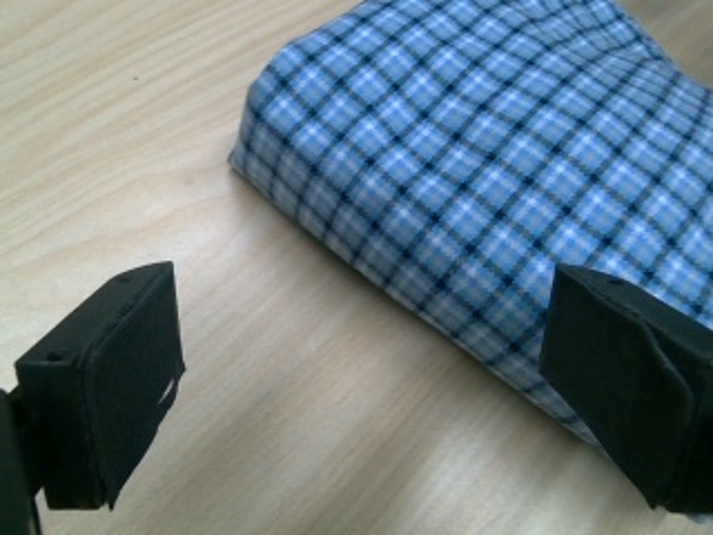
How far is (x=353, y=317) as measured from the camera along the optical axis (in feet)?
0.460

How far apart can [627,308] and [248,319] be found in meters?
0.094

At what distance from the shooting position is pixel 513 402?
0.449 feet

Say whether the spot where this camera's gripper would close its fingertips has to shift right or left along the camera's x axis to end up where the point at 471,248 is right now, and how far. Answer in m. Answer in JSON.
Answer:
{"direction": "right", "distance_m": 0.025}

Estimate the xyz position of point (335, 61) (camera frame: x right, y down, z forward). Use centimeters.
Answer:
(-0.6, -5.5, 13.0)

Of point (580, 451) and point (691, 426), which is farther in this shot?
point (580, 451)

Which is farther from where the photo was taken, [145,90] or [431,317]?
[145,90]

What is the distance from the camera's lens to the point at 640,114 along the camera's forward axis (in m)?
0.131

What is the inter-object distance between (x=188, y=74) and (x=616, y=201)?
0.486 feet

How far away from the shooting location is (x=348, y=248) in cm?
13.1

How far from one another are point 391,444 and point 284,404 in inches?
1.15

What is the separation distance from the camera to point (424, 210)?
11.7cm

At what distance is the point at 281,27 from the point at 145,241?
11.4cm

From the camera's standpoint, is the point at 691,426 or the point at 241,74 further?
the point at 241,74

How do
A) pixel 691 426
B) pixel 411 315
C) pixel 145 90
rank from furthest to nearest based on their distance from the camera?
pixel 145 90, pixel 411 315, pixel 691 426

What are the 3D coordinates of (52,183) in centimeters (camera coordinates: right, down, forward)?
(-9.4, -2.6, 14.3)

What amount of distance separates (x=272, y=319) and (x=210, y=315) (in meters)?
0.017

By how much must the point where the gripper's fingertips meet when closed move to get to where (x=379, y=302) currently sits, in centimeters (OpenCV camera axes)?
(0.6, 0.3, 3.0)

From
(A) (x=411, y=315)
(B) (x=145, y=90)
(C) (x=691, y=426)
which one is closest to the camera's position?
(C) (x=691, y=426)

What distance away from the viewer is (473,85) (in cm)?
13.2

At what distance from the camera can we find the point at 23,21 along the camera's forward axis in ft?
0.573

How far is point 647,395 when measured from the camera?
0.215 ft

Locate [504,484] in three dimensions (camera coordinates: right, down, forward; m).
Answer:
(0.037, 0.055, 0.126)

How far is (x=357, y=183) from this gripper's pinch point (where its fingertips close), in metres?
0.030

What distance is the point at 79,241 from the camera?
0.135m

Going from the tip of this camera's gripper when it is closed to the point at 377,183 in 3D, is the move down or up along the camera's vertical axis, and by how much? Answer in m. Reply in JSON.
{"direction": "up", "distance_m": 0.028}
